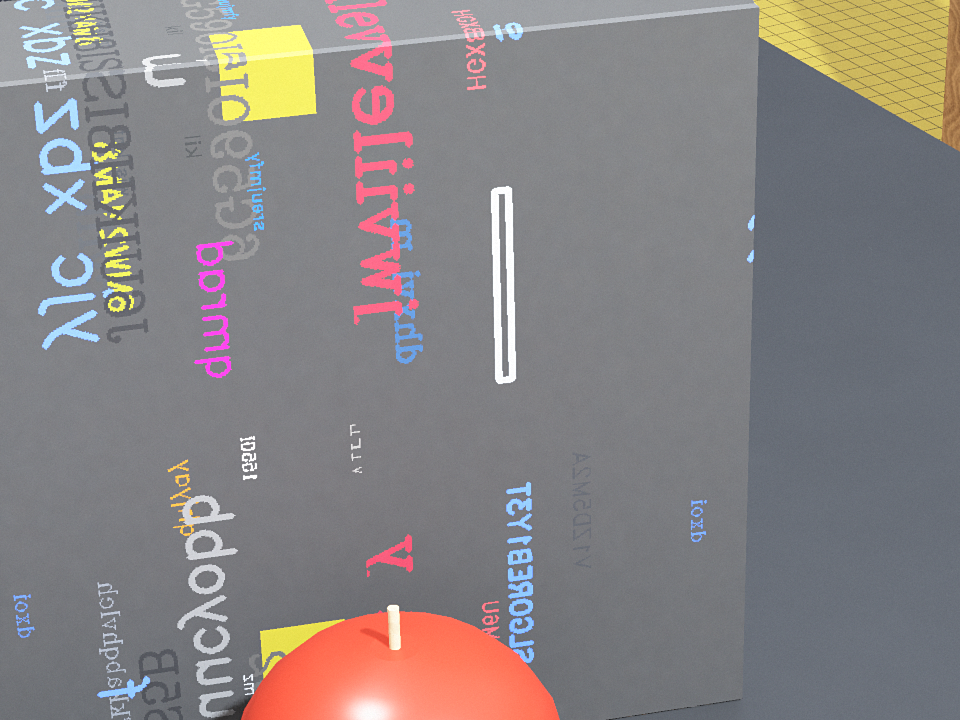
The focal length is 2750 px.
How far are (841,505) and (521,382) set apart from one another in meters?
0.175

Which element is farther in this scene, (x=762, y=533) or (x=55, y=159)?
(x=762, y=533)

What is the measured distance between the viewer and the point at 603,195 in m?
0.631

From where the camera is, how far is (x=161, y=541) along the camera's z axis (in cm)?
64.6

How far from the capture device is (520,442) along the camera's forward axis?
2.153 feet

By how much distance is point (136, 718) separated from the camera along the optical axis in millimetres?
667

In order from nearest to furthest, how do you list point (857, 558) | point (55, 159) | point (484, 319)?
point (55, 159) → point (484, 319) → point (857, 558)

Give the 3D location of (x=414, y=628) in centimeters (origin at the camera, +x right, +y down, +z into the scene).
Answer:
(-1.5, 6.0, 61.2)

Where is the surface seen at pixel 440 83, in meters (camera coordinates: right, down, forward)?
(-0.009, -0.061, 0.610)

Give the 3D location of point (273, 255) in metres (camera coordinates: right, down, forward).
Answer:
(-0.046, -0.024, 0.619)

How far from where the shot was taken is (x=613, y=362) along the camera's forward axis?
2.139 feet

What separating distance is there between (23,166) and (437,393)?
0.371ft

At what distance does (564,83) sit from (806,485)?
22.4 centimetres

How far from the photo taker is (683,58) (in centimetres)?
62.0

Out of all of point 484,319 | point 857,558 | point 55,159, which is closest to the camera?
point 55,159

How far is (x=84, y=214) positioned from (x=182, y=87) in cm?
3.6

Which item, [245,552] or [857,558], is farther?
[857,558]

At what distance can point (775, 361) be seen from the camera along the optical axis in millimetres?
871

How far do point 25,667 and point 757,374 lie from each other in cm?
29.5

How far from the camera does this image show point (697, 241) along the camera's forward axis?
642mm

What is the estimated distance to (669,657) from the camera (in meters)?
0.695

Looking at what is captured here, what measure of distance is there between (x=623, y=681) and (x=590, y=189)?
0.450ft
